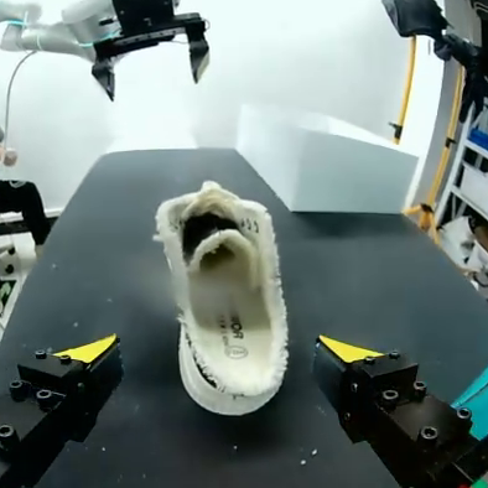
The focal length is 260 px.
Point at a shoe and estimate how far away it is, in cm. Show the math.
Position in the image: (245, 333)
Endpoints: (178, 306), (280, 288)
Apparent size = sqrt((280 - 178)^2 + (306 - 288)^2) = 104 px
Real size: about 7.3 cm
Depth = focal length * real size / apparent size = 260 * 7.3 / 104 = 18.2 cm
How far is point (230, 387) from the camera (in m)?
0.139
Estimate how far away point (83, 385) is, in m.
0.068
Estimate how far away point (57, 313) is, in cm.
21.9
